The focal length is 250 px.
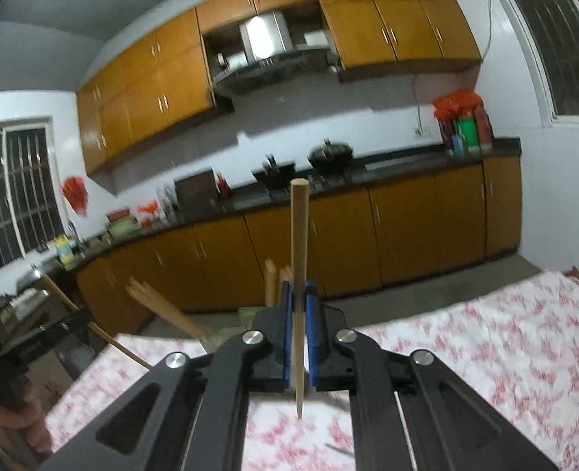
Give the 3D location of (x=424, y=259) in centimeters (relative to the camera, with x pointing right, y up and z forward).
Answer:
(86.1, -15.7, 143.4)

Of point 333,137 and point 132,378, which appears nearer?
point 132,378

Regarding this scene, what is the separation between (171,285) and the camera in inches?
70.58

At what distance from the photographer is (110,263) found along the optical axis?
156.8 cm

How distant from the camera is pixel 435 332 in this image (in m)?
0.380

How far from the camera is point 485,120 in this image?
129.5cm

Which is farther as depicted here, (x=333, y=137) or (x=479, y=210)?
(x=333, y=137)

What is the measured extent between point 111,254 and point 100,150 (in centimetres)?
102.9

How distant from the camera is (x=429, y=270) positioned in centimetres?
145.5

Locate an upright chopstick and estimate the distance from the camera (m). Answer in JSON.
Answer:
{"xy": [299, 247], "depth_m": 0.101}

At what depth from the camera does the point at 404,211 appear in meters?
1.356

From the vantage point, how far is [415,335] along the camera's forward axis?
15.46 inches

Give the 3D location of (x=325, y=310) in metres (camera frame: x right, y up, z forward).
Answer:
(0.014, -0.030, 0.098)

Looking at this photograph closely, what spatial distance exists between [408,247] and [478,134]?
3.543 ft

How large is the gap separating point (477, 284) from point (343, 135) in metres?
1.454

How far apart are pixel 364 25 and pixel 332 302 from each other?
191.5cm

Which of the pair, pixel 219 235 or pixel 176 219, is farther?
pixel 176 219

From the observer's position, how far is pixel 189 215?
69.64 inches
